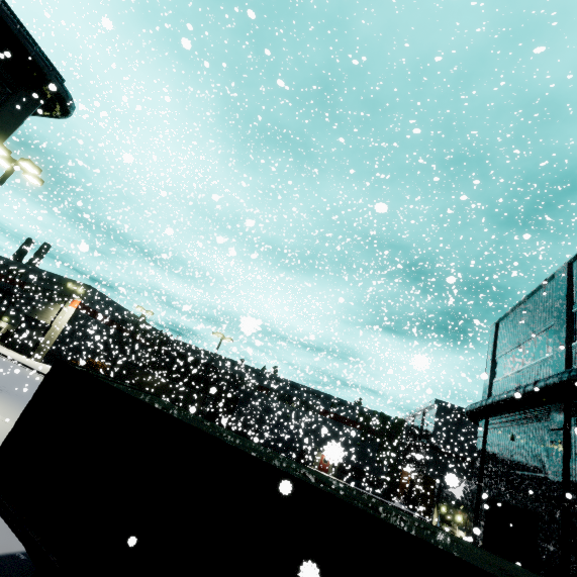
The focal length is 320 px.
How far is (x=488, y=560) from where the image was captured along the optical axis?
11.5 ft

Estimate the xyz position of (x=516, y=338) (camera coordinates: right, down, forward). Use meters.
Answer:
(13.06, 2.83, 19.13)

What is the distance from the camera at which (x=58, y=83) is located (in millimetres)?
14558

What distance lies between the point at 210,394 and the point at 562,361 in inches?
1597

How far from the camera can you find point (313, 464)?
49.5m

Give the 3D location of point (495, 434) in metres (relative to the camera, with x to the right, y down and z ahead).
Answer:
(11.51, 8.12, 18.66)

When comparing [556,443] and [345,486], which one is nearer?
[345,486]

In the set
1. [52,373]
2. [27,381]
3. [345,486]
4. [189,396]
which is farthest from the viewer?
[189,396]

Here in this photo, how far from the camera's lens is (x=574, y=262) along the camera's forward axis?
598 inches

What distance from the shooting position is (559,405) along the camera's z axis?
13.2 metres

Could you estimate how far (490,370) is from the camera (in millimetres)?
21231

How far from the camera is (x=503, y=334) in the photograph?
21141 mm

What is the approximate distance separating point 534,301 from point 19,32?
2745 centimetres

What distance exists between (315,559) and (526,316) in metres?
20.1

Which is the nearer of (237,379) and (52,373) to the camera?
(52,373)

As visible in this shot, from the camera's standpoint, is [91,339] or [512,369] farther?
[91,339]

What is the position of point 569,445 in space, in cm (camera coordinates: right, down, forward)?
(1025, 573, 1234)

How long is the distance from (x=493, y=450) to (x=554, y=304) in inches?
338

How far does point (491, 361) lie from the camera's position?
21.4 metres

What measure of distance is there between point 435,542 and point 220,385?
47.9 meters

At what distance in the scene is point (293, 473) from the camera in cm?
396

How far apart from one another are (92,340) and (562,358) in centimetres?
5075

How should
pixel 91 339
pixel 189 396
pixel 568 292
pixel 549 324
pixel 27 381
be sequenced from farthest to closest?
1. pixel 91 339
2. pixel 189 396
3. pixel 27 381
4. pixel 549 324
5. pixel 568 292
